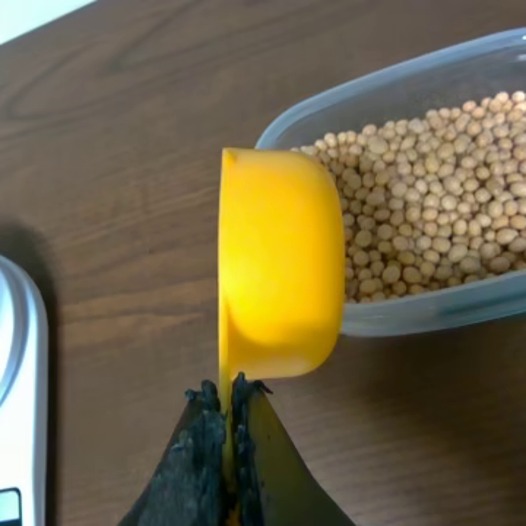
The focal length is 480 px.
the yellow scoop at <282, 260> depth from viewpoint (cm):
10.7
